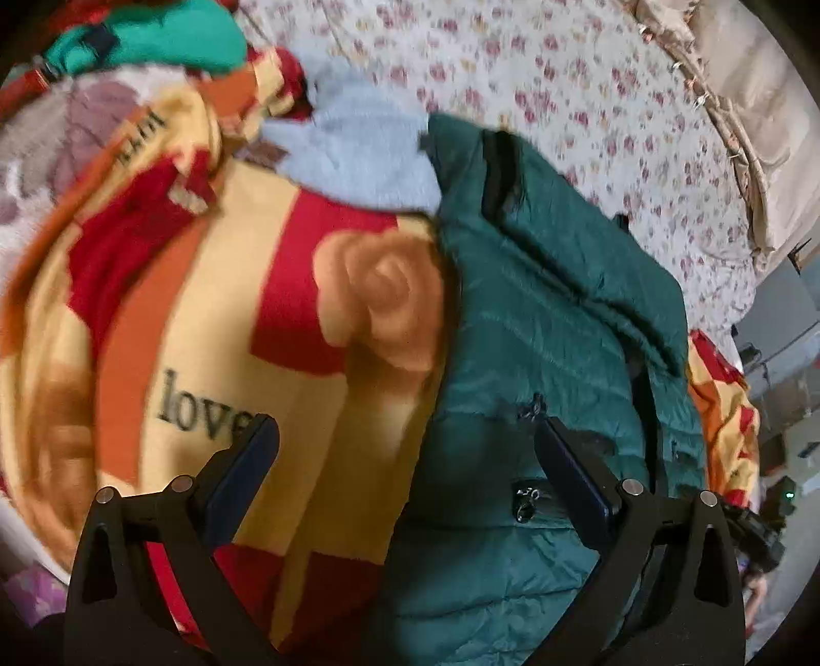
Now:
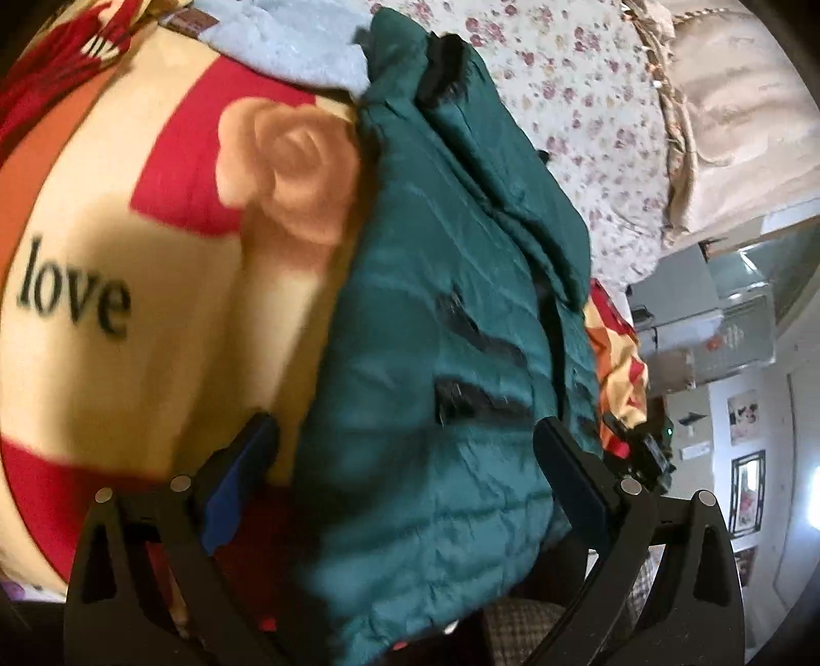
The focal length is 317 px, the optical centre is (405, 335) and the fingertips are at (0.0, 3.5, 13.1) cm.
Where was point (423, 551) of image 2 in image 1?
[493, 623]
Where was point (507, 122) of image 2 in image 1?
[575, 202]
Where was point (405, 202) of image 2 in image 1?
[481, 330]
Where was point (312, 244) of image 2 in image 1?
[408, 372]
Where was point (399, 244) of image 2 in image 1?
[477, 372]
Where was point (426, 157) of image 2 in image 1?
[501, 272]
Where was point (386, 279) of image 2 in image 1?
[466, 406]
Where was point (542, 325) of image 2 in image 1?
[634, 405]
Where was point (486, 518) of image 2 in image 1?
[559, 596]
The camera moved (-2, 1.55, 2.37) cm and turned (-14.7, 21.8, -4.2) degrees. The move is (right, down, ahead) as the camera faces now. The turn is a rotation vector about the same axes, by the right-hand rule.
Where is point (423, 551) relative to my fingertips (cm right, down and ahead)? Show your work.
Match in image 1: (493, 623)
Lens distortion: too large to triangulate
Estimated depth ≈ 10.0 cm
Right of the camera ≈ 0.7 cm
Down from the camera ≈ 8.2 cm
Offset = (right, down, depth) − fingertips = (0.7, 8.2, 10.0) − (0.0, 3.5, 13.1) = (0.7, 4.7, -3.1) cm
Is that point where the fingertips would close? no
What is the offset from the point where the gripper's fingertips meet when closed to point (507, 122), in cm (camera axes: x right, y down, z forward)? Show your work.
Match in image 1: (575, 202)
Lens distortion: too large to triangulate
Estimated depth ≈ 20.9 cm
Right of the camera ≈ 8.4 cm
Down from the camera ≈ -17.7 cm
Offset = (right, down, depth) − fingertips = (8.4, -17.7, 20.9) − (0.0, 3.5, 13.1) = (8.4, -21.2, 7.8) cm
Is that point where the fingertips would close? no
